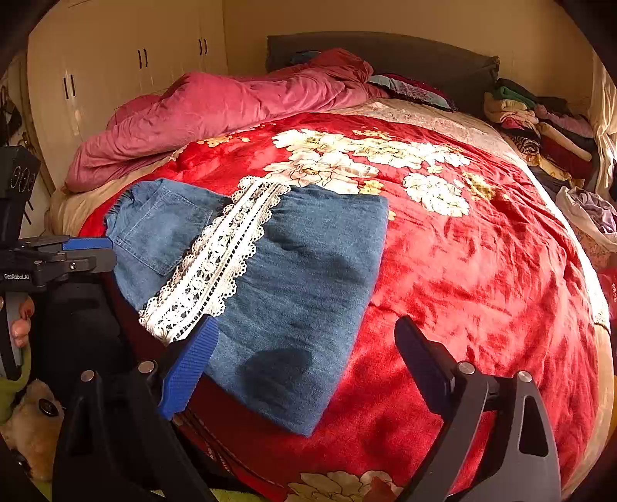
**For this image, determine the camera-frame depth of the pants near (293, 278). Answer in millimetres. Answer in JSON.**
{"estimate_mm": 191}

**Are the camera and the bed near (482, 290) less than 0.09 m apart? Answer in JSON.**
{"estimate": false}

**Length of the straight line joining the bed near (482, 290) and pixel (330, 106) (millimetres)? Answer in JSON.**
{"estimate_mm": 891}

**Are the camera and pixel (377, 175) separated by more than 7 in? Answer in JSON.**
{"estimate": true}

